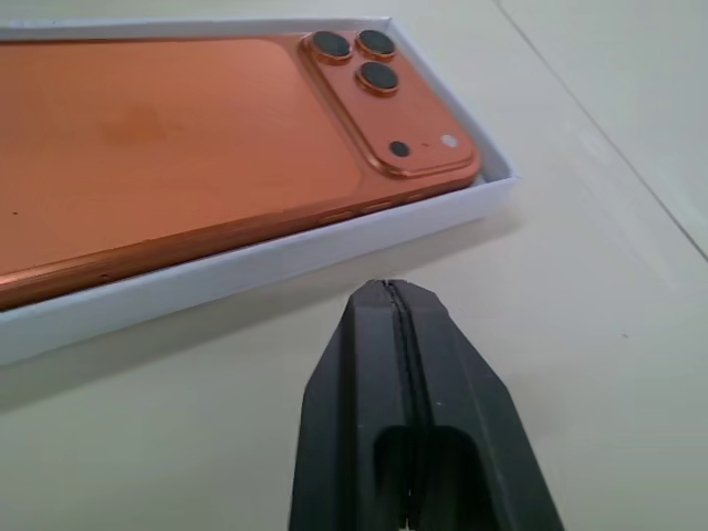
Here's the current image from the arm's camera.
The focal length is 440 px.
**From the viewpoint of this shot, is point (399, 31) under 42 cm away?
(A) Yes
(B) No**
(A) Yes

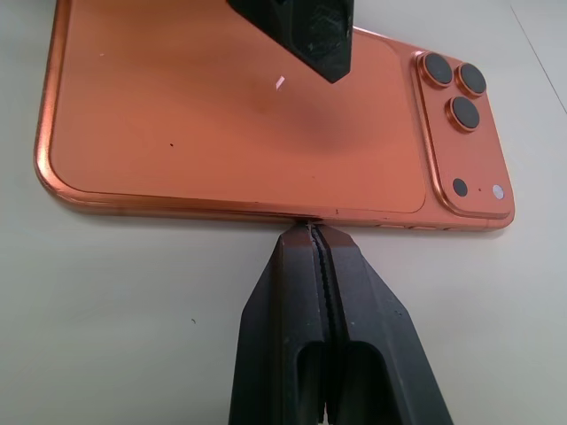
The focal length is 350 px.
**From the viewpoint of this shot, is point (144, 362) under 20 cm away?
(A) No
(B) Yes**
(B) Yes

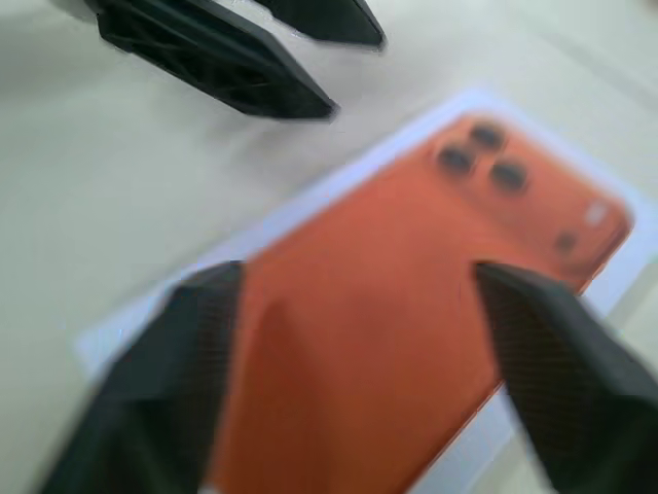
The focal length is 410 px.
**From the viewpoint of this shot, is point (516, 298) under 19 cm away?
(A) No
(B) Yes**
(B) Yes

